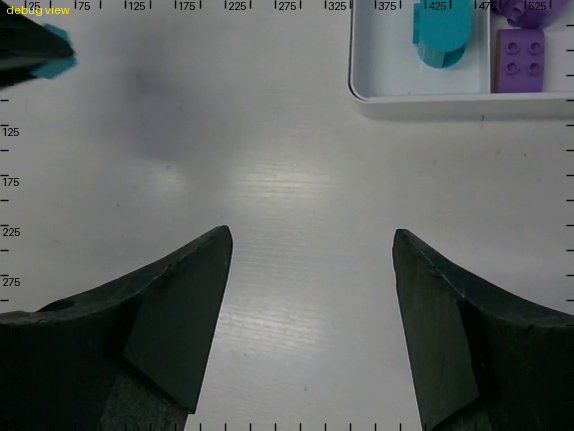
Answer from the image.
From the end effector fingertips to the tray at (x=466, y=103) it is 19.8 cm.
